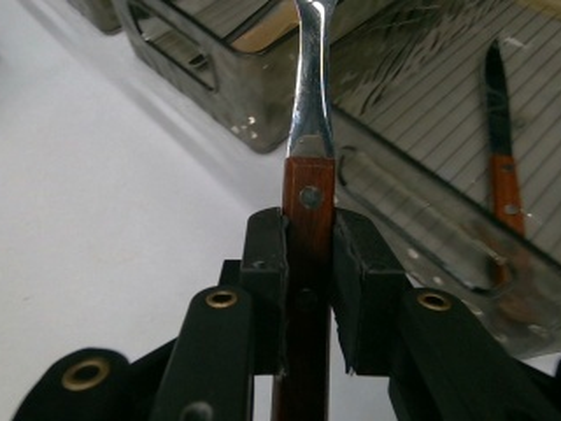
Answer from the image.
> Pixel (239,311) is how far from the camera? A rough figure will do.
6 cm
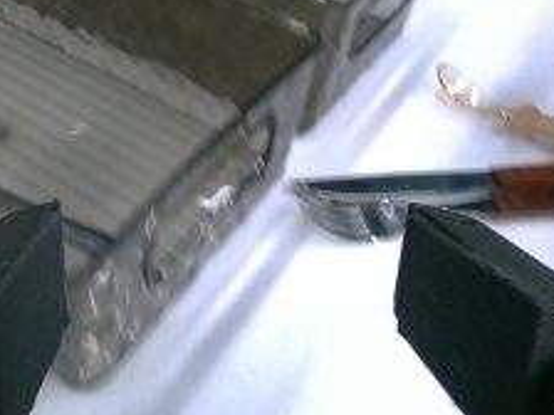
> Pixel (278,235) is how far from the camera? A rough figure will do.
25 cm
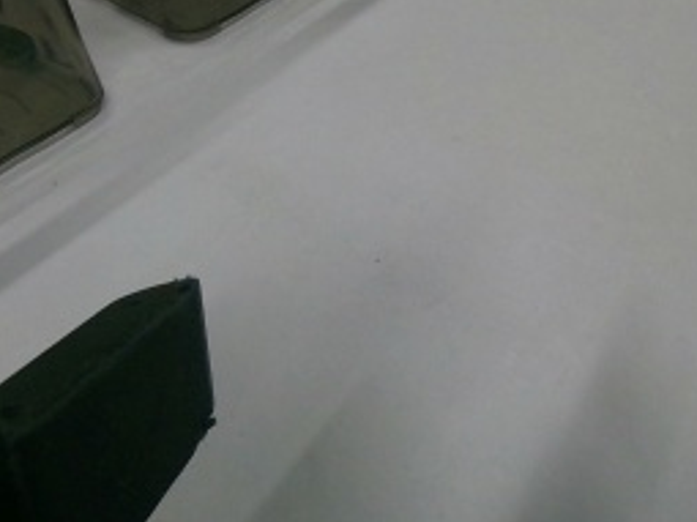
> Pixel (657,389) is how far from the camera? A rough figure will do.
13 cm
